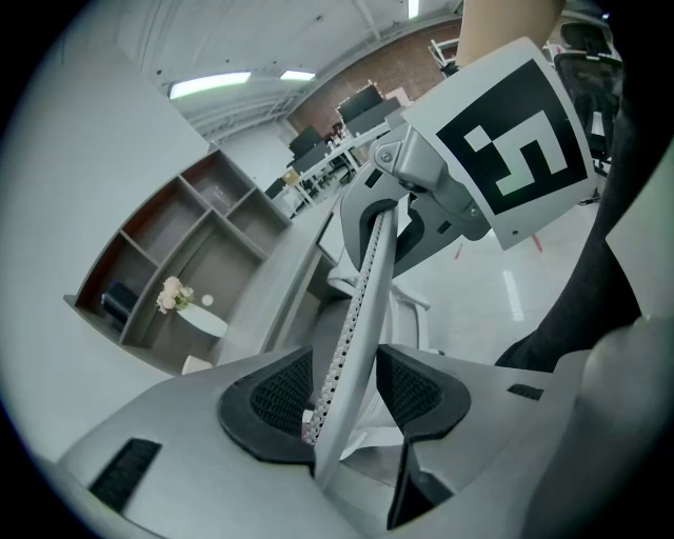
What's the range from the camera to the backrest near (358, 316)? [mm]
about 88mm
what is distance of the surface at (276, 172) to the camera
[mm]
about 3628mm
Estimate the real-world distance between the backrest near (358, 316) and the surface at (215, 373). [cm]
about 7.9cm
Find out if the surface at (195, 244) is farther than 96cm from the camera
nope
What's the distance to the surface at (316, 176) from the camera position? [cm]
about 333.6cm
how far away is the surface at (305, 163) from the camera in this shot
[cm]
about 241.4cm
